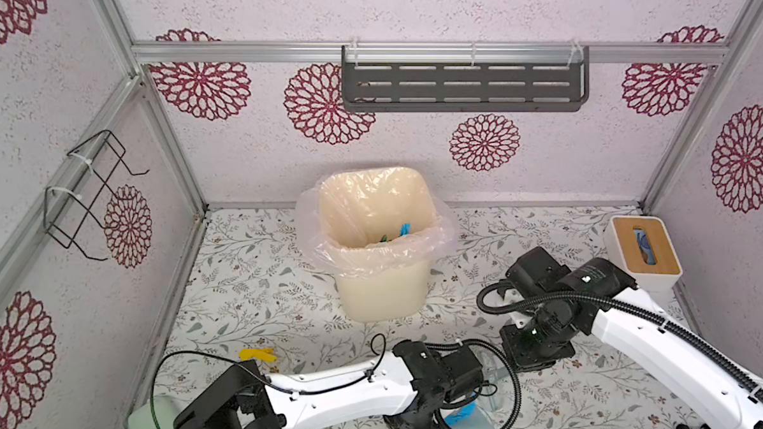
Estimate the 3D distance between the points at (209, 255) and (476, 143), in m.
0.696
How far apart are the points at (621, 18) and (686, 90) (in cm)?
25.6
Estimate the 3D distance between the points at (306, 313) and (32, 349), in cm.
47.3
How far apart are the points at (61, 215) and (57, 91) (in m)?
0.207
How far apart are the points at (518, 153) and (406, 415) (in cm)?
74.9
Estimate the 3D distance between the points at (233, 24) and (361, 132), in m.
0.342
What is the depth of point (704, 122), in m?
1.054
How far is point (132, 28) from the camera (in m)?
0.913
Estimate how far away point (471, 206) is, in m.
1.253
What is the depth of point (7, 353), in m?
0.674
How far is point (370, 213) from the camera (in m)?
0.956
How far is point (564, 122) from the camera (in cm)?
110.2
